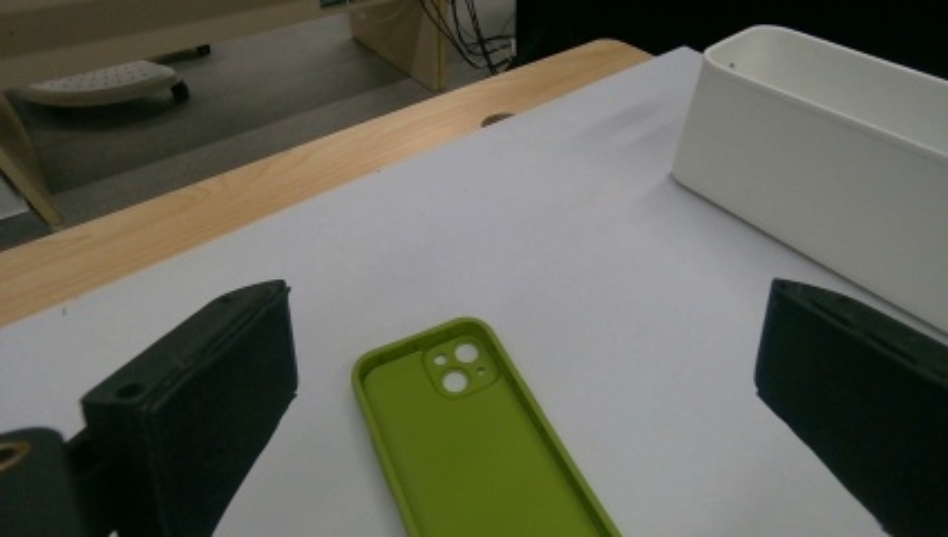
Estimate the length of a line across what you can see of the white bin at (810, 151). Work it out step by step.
Real span ≈ 13.5 cm
Opposite edges: (805, 253), (871, 56)
Apparent span = sqrt((871 - 805)^2 + (253 - 56)^2) = 208 px
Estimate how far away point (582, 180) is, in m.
0.368
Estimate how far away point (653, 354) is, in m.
0.264
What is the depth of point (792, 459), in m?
0.226
